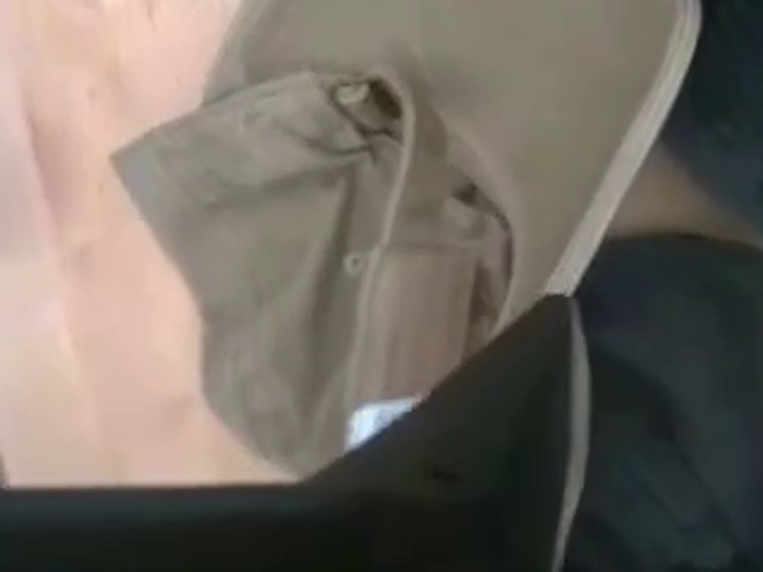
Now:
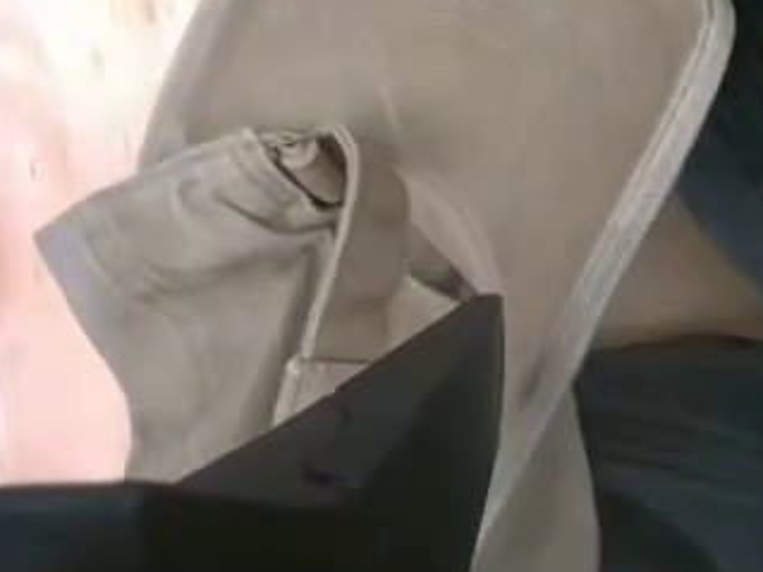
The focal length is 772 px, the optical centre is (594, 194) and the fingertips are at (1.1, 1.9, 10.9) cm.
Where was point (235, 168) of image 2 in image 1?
[293, 102]
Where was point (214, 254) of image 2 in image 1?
[273, 171]
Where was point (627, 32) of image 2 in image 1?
[621, 8]
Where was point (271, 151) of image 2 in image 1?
[325, 90]
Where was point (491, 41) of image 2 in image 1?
[512, 9]
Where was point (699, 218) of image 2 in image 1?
[669, 146]
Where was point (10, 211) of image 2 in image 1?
[70, 133]
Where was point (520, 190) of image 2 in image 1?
[536, 127]
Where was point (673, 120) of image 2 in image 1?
[663, 82]
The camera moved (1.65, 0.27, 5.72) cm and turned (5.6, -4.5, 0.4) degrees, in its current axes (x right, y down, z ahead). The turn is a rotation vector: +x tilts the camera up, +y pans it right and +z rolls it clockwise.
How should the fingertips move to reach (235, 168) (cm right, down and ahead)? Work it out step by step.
Same point in image 1: (293, 102)
Lens distortion: small
Without the rotation = (293, 102) rotated by (-5.6, 4.5, -0.4) degrees = (362, 181)
Parallax in x = 362 − 235 = 127 px
Pixels from centre = 362 − 594 = -232 px
Depth = (focal length × move right − pixels from centre × move ahead) ÷ parallax = (772 × 1.65 − (-232) × 5.72) ÷ 127 = (1273.8 − (-1327.04)) ÷ 127 = 2600.84 ÷ 127 = 20.5 cm
Right of the camera = (x − centre x) × depth ÷ focal length = (235 − 594) × 20.5 ÷ 772 = -9.5 cm
Down from the camera = (y − centre y) × depth ÷ focal length = (168 − 194) × 20.5 ÷ 772 = -0.7 cm
From the fingertips = (right, down, depth) − fingertips = (-9.5, -0.7, 20.5) − (1.1, 1.9, 10.9) = (-10.6, -2.6, 9.6) cm
Between the fingers? no
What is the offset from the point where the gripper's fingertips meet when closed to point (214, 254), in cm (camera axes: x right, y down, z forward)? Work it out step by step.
Same point in image 1: (273, 171)
Lens distortion: small
Without the rotation = (273, 171) rotated by (-5.6, 4.5, -0.4) degrees = (342, 248)
Parallax in x = 342 − 214 = 128 px
Pixels from centre = 342 − 594 = -252 px
Depth = (focal length × move right − pixels from centre × move ahead) ÷ parallax = (772 × 1.65 − (-252) × 5.72) ÷ 128 = (1273.8 − (-1441.44)) ÷ 128 = 2715.24 ÷ 128 = 21.2 cm
Right of the camera = (x − centre x) × depth ÷ focal length = (214 − 594) × 21.2 ÷ 772 = -10.4 cm
Down from the camera = (y − centre y) × depth ÷ focal length = (254 − 194) × 21.2 ÷ 772 = 1.6 cm
From the fingertips = (right, down, depth) − fingertips = (-10.4, 1.6, 21.2) − (1.1, 1.9, 10.9) = (-11.5, -0.3, 10.3) cm
Between the fingers? no
